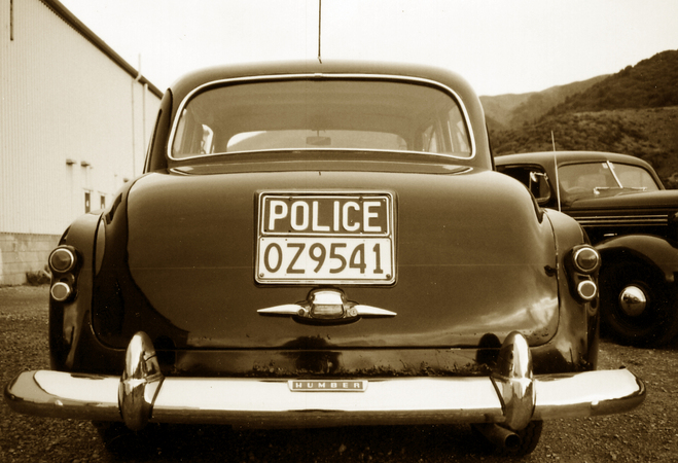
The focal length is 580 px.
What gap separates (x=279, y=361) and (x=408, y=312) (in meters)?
0.46

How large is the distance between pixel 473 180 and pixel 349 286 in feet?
2.22

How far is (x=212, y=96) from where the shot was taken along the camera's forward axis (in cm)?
273

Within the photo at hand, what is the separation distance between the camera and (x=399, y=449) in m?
2.56

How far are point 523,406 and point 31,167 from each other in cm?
1410

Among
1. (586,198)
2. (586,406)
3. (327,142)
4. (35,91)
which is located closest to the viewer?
(586,406)

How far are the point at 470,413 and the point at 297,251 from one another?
0.74m

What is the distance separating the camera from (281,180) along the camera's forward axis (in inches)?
81.6

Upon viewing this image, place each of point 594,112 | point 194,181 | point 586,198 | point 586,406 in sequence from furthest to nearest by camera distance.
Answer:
point 594,112 → point 586,198 → point 194,181 → point 586,406

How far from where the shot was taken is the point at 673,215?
480cm

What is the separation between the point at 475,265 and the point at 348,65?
1.30 metres

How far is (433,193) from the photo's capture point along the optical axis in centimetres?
208

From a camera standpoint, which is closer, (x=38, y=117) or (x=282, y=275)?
(x=282, y=275)

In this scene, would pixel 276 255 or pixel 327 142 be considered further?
pixel 327 142

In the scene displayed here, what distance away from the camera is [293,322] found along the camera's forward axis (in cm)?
190

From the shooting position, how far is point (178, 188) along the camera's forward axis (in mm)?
2121

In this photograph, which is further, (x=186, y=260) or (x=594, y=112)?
(x=594, y=112)

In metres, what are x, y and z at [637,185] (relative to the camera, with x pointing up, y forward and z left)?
(0.46, 5.86, -3.02)

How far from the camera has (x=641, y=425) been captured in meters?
2.98

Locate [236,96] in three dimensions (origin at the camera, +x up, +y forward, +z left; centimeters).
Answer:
(64, 274, 49)

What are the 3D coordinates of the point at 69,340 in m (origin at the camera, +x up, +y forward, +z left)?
(-0.38, 2.01, 0.94)

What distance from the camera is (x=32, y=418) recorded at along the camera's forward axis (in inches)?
119

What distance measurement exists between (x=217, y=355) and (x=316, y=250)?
47 centimetres
